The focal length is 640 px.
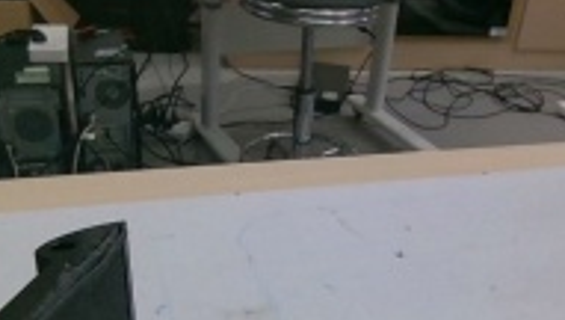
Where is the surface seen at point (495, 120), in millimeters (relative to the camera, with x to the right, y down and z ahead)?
(815, -150, 2457)

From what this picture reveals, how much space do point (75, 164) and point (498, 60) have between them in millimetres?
2125

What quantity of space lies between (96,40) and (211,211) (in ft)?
5.120

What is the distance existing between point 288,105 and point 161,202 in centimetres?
200.0

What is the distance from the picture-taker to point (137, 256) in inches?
14.93

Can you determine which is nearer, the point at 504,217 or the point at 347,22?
the point at 504,217

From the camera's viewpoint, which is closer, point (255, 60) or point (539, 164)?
point (539, 164)

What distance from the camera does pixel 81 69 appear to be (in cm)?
165.7

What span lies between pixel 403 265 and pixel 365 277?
3.0cm

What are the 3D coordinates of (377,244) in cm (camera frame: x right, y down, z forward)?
(6.1, 5.4, 40.6)

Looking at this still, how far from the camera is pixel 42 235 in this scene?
1.304 feet

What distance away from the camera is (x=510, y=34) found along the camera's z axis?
295.7 centimetres

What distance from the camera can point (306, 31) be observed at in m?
1.558

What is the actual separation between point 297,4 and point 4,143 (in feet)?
2.399

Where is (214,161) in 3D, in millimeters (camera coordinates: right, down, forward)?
(-198, 8, 1910)

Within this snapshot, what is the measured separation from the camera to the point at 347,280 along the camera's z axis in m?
0.369

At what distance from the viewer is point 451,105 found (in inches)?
100.62

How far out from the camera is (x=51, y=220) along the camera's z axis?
1.355 feet

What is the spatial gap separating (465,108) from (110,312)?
2579mm

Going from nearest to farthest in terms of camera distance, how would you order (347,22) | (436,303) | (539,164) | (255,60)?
(436,303)
(539,164)
(347,22)
(255,60)

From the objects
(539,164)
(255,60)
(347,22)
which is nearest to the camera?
(539,164)

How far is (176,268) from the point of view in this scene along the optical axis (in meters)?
0.370

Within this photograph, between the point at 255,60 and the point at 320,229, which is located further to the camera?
the point at 255,60
